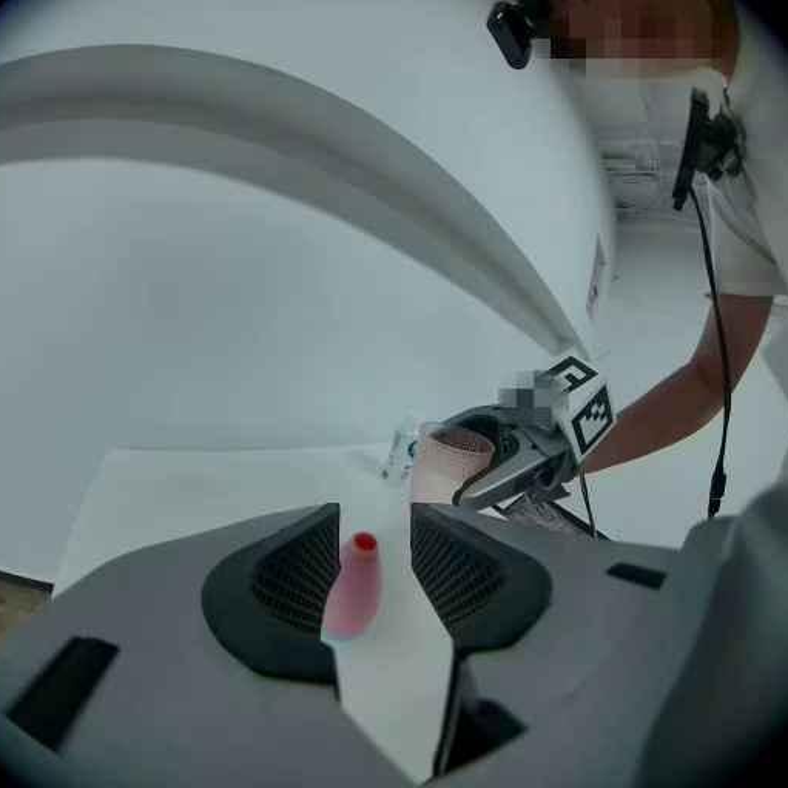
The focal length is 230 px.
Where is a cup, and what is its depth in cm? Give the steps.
Pixel: (452, 461)
Edge pixels: (413, 460), (478, 473)
Apparent size = √((478 - 413)² + (473 - 460)²) = 66 px
True size ≈ 6.2 cm
Depth = focal length × true size / apparent size = 230 × 6.2 / 66 = 21.6 cm
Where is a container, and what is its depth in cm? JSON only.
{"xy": [353, 589], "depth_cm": 18.6}
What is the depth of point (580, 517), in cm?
157.0
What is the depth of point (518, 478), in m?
0.182
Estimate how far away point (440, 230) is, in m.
0.624
